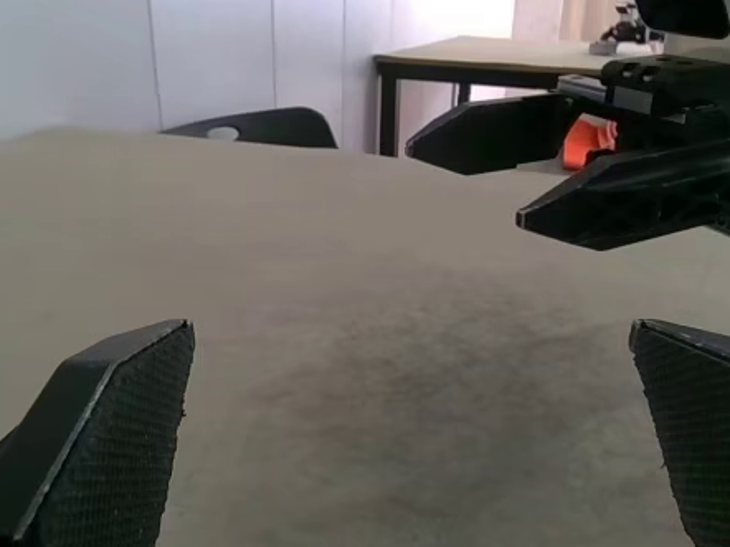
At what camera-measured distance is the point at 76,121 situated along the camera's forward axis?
0.821 metres

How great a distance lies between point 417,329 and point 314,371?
0.067 meters

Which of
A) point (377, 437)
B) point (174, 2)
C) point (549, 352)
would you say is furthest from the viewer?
point (174, 2)

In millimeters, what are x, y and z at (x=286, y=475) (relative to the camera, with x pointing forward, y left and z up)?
(228, 28, -71)

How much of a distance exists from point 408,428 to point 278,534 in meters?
0.073

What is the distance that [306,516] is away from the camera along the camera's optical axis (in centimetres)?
21.0

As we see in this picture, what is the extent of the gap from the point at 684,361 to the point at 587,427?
0.187 meters

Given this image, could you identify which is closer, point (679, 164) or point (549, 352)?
point (679, 164)

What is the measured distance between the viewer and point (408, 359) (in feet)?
1.005

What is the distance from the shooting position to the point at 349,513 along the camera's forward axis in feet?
0.696

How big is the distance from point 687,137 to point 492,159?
0.076 meters

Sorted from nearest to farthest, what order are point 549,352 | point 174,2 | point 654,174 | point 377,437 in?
point 654,174 → point 377,437 → point 549,352 → point 174,2

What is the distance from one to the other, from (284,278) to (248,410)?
0.461 ft

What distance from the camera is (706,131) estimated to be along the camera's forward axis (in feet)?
0.715

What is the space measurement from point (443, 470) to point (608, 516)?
0.189 ft

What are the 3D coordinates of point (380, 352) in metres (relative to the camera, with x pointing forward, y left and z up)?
(0.312, -0.007, -0.038)

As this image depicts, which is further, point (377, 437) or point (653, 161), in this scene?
point (377, 437)

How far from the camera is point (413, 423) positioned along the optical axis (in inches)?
10.19

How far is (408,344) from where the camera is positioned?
1.051 feet

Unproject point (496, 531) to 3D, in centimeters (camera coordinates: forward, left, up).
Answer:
(20.9, -4.2, -8.3)

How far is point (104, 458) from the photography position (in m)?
0.072

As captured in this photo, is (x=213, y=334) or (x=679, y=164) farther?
(x=213, y=334)

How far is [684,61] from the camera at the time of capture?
23.7cm
